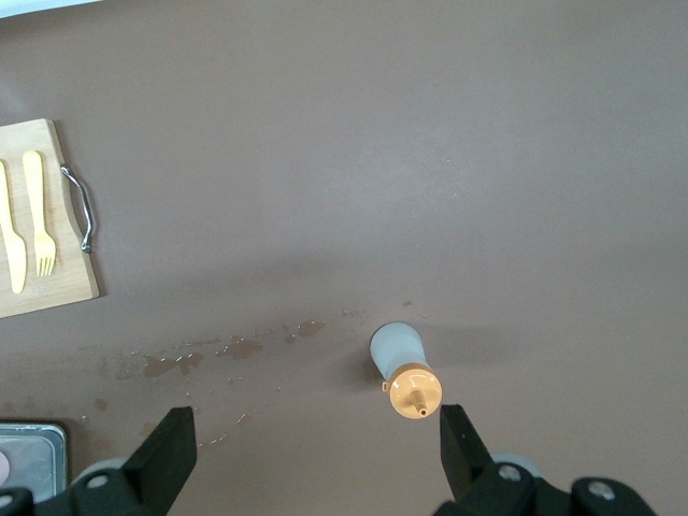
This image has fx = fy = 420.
> What's the z-distance of pixel (147, 286) from the camera?
(A) 112.4 centimetres (B) 14.3 centimetres (C) 56.5 centimetres (D) 28.4 centimetres
(C) 56.5 centimetres
> Give me the depth of pixel (229, 140).
(A) 36.4 centimetres (B) 54.9 centimetres
(B) 54.9 centimetres
> How far back from the lens is pixel (299, 354)?
(A) 29.8 centimetres (B) 57.6 centimetres
(B) 57.6 centimetres
